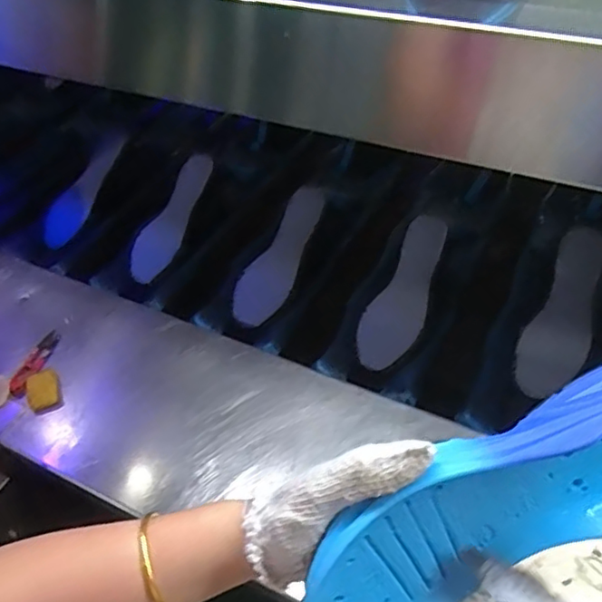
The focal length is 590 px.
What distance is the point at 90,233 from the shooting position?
100.5 centimetres

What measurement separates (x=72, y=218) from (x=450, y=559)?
3.008 ft

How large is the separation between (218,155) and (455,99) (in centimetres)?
47.4

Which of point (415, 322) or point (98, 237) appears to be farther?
point (98, 237)

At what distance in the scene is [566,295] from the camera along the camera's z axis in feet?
2.410

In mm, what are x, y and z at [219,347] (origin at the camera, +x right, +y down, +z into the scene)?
(-104, 60, 754)

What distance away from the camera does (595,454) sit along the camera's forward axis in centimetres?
31.5

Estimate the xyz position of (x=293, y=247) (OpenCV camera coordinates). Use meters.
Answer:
(-0.011, -0.077, 0.853)

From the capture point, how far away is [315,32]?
2.058 feet

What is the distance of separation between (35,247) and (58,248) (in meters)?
0.049

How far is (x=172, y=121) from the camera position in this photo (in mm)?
1165

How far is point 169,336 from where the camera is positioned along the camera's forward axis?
767mm

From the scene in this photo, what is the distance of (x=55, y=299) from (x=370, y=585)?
2.163 ft

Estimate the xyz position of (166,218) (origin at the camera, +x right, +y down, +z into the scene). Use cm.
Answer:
(-21.5, -13.2, 93.6)

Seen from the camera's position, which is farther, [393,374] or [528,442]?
[393,374]

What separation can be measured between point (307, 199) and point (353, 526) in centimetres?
62.7

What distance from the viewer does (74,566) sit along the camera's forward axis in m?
0.339

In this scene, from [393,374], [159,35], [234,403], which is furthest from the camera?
[393,374]

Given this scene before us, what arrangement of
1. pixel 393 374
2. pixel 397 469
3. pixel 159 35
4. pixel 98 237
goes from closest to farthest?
pixel 397 469
pixel 159 35
pixel 393 374
pixel 98 237

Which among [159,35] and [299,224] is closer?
[159,35]

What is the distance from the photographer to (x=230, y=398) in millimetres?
694

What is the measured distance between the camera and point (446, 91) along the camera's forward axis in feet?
2.572

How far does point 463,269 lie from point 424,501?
61.1 centimetres
